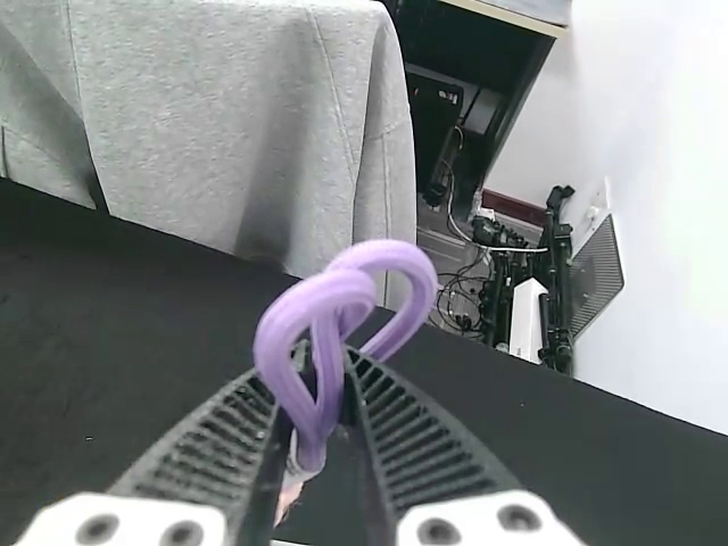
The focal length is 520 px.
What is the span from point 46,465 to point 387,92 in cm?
44.0

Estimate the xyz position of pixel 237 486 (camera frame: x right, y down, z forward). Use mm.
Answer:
(-20, 37, 88)

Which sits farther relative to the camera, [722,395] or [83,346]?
[722,395]

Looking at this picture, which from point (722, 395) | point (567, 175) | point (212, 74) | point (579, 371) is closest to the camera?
point (212, 74)

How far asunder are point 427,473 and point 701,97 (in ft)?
4.234

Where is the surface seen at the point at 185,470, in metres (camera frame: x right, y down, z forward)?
(-0.030, 0.036, 0.091)

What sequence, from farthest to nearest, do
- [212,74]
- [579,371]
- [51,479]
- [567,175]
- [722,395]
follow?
[567,175] > [579,371] > [722,395] > [212,74] > [51,479]

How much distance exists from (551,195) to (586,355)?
0.679 meters

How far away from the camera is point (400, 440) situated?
3.87 inches

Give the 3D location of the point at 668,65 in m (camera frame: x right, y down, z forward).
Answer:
(0.777, -0.503, 1.285)

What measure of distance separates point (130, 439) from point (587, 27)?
1638mm

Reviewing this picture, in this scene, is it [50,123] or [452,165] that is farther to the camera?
[452,165]

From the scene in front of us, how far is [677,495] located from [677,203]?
0.795 m

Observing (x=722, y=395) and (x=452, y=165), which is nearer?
(x=722, y=395)

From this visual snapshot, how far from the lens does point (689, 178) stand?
3.431ft

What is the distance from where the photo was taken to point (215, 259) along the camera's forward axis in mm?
540

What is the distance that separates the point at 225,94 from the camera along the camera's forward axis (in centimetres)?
50.4

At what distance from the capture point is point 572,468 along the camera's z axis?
0.444 metres

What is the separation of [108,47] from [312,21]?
0.609 ft

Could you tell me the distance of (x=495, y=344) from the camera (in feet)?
4.564

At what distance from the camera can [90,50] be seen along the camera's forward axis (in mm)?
470

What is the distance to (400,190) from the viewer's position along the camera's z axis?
60.3cm

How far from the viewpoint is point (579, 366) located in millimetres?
1246
